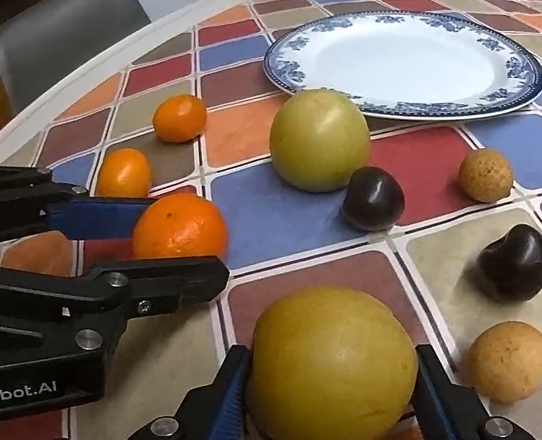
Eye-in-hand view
What depth does the camera see the spot at (347, 169) at (meters)? Tell me briefly.
Close to 0.170 metres.
I'm trying to figure out if the spot at (173, 232) or the spot at (352, 386) is closer to the camera. Which? Tell me briefly.
The spot at (352, 386) is closer to the camera.
Find the depth of the spot at (207, 349). (in meters) Tell me briefly.
I'd estimate 0.140 metres.
